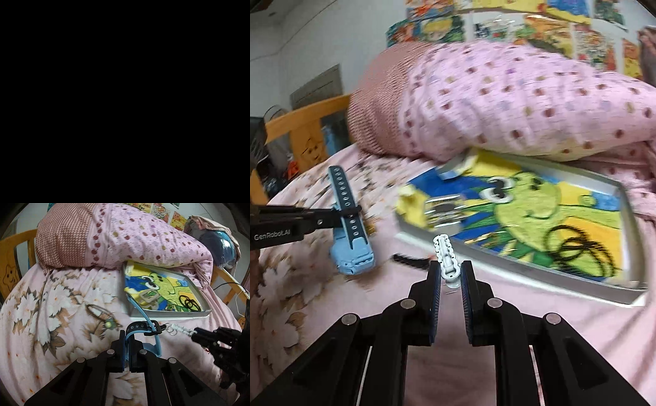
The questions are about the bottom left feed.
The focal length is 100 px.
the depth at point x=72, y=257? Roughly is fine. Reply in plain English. Point x=72, y=257 is at a depth of 26 centimeters.
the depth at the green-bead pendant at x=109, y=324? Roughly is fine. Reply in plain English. The green-bead pendant at x=109, y=324 is at a depth of 20 centimeters.
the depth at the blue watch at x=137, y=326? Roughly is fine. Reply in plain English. The blue watch at x=137, y=326 is at a depth of 11 centimeters.
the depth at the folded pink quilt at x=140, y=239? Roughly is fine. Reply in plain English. The folded pink quilt at x=140, y=239 is at a depth of 26 centimeters.
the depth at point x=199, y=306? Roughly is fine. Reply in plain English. Point x=199, y=306 is at a depth of 32 centimeters.
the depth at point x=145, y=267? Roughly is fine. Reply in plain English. Point x=145, y=267 is at a depth of 38 centimeters.
